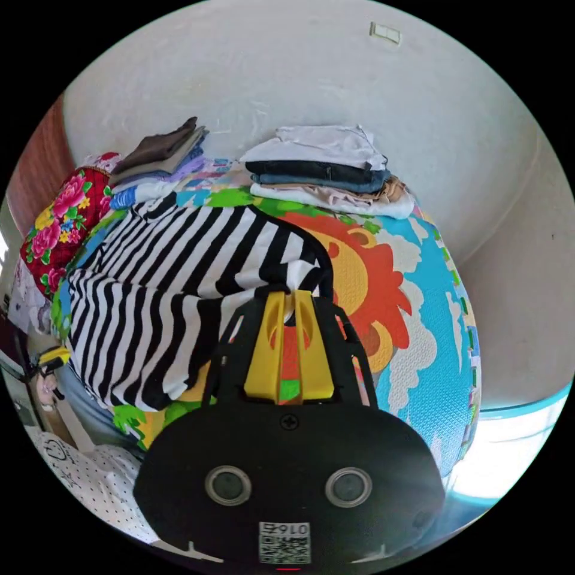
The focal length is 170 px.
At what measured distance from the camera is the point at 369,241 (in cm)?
44.0

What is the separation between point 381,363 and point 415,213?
0.629 m

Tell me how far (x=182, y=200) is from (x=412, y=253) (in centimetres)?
88.2

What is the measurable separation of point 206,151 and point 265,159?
67.1 cm

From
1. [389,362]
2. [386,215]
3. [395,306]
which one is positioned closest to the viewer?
[389,362]

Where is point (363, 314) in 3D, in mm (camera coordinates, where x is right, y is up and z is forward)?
(151, -43, 328)

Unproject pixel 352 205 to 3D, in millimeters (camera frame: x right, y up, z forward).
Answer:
(202, 284, 482)

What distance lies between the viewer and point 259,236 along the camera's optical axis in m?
0.438

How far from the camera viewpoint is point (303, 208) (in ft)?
1.731

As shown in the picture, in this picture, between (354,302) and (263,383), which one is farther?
(354,302)

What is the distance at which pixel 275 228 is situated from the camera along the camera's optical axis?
1.484ft

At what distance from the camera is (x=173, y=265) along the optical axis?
1.288 ft

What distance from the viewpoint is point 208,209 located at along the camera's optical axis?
50.2 centimetres

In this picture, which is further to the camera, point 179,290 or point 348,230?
point 348,230

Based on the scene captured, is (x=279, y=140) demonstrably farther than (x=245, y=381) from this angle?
Yes

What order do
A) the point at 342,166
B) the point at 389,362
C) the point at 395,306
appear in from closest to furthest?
the point at 389,362
the point at 395,306
the point at 342,166

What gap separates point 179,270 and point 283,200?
40.6cm

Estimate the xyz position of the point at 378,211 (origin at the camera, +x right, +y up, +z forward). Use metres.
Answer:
(0.292, 0.271, 0.478)

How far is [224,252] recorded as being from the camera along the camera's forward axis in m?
0.411

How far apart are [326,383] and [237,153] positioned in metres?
1.141

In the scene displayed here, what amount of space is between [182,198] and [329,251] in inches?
26.34

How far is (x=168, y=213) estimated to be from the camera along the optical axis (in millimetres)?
521

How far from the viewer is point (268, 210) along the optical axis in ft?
1.690
